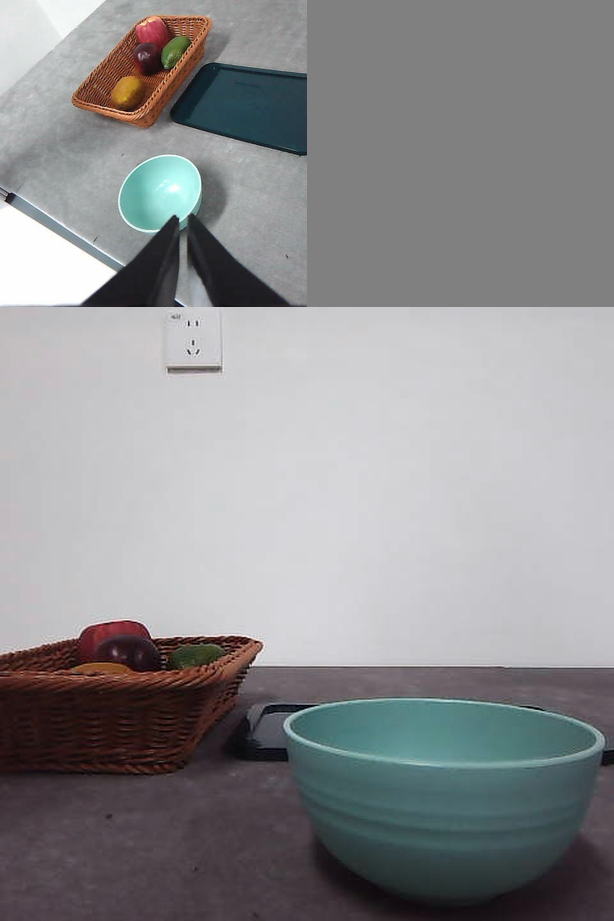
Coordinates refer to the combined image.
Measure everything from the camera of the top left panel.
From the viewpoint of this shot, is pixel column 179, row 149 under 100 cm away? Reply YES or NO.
YES
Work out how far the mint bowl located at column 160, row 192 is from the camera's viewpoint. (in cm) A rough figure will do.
45
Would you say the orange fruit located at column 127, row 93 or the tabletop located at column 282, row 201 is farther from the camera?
orange fruit
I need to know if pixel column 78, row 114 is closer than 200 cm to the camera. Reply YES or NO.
YES
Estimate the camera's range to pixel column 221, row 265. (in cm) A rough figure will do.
8
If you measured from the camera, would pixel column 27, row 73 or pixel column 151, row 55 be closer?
pixel column 151, row 55
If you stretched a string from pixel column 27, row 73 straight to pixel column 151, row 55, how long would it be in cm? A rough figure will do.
44
